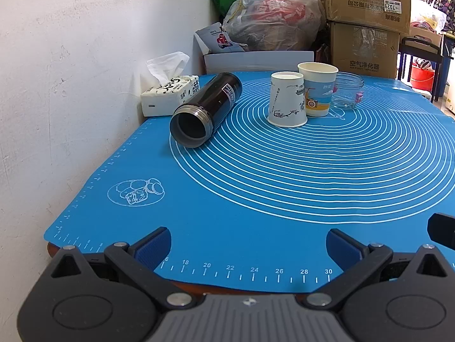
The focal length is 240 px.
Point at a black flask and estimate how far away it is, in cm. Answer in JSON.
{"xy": [206, 109], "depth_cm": 31.8}
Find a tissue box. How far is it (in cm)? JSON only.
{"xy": [170, 94], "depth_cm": 42.5}
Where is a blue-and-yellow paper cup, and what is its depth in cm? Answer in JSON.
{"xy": [318, 88], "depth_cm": 36.4}
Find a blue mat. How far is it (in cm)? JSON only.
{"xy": [281, 188], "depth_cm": 25.7}
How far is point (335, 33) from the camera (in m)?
0.66
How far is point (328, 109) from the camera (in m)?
0.40
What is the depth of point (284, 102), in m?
0.35
